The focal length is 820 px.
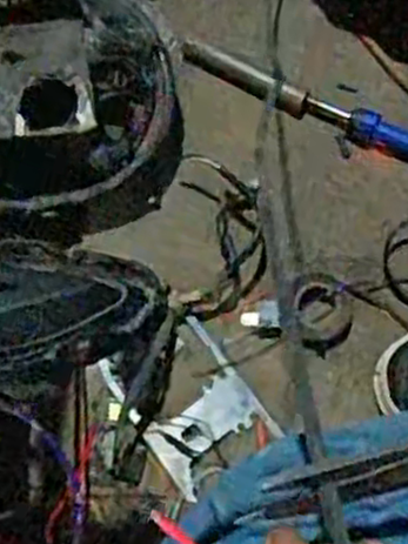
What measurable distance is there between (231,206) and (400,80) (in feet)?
0.666

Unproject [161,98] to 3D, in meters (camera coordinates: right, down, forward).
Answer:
(-0.037, -0.150, 0.692)

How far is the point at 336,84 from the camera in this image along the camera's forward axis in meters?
0.736

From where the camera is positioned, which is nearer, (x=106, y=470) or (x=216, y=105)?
(x=106, y=470)

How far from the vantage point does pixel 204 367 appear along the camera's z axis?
688mm

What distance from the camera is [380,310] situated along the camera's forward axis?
2.227 ft

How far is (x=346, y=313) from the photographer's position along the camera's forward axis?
2.228ft

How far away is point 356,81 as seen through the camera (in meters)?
0.737

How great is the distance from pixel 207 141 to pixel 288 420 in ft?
0.829

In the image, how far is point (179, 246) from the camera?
28.47 inches

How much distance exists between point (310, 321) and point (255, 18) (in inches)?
11.94

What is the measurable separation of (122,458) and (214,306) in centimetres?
13.8

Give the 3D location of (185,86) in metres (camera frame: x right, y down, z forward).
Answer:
(-0.018, -0.174, 0.752)

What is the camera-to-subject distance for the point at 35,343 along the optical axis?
1.142 feet

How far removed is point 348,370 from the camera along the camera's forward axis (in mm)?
675

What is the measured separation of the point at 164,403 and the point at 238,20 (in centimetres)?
36.8

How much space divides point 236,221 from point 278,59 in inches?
6.37

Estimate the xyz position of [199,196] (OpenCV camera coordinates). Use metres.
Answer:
(-0.004, -0.067, 0.723)

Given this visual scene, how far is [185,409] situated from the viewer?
67.9 centimetres

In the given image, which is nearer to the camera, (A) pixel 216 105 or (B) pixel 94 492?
(B) pixel 94 492
